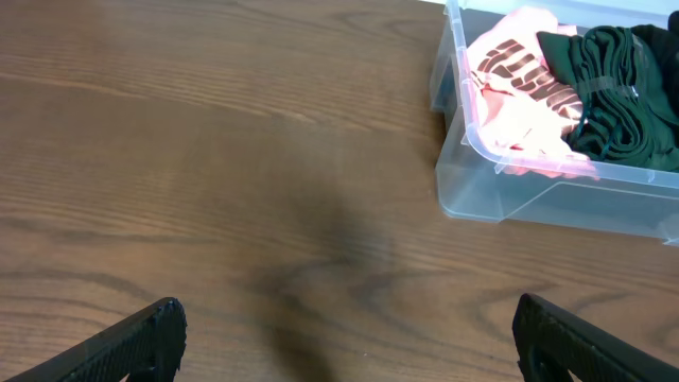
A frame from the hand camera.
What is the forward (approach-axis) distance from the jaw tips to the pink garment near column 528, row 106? Roughly 9.6 in
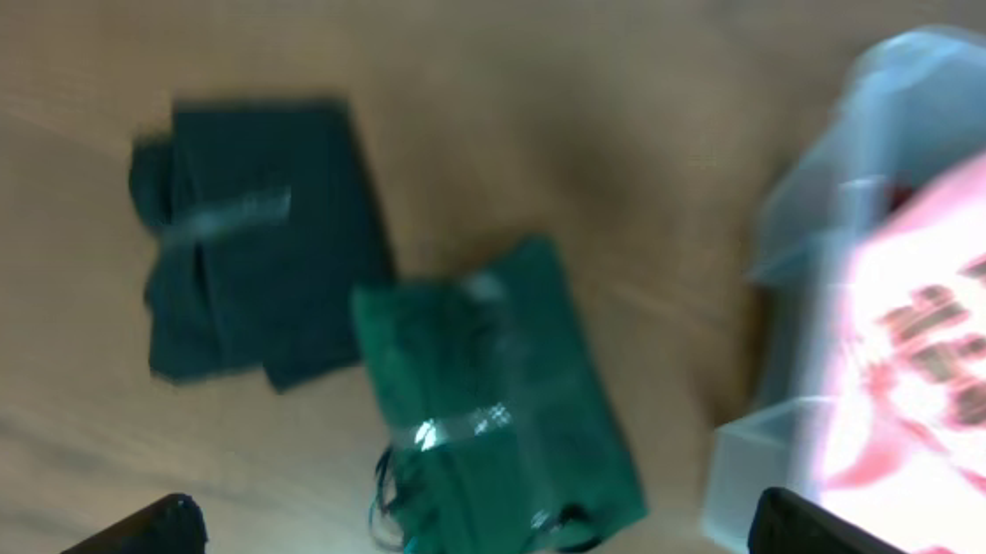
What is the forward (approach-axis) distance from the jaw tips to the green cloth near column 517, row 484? Roughly 6.4 in
